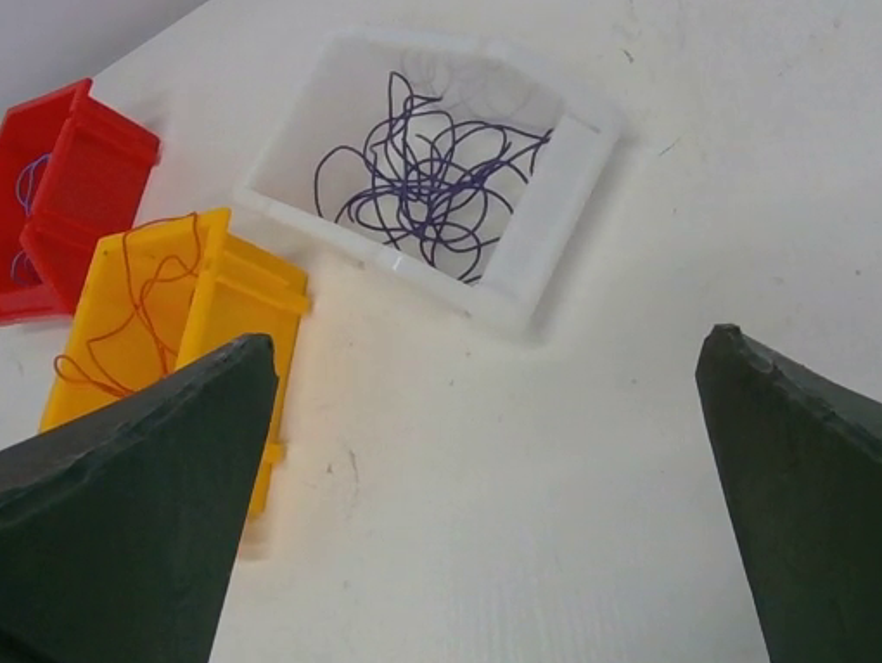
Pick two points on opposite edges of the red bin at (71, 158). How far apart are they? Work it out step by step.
Actual span: about 19.1 cm
Edge pixels: (4, 322), (97, 100)
Span in pixels = sqrt((97 - 4)^2 + (322 - 100)^2) = 241 px
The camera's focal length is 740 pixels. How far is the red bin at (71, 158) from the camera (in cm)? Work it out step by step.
Depth = focal length * actual span / span in pixels = 740 * 19.1 / 241 = 58.6 cm
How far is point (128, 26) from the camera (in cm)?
73.9
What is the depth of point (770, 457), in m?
0.11
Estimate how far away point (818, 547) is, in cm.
9.5
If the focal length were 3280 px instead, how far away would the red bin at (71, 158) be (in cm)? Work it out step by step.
Depth = focal length * actual span / span in pixels = 3280 * 19.1 / 241 = 260.0 cm
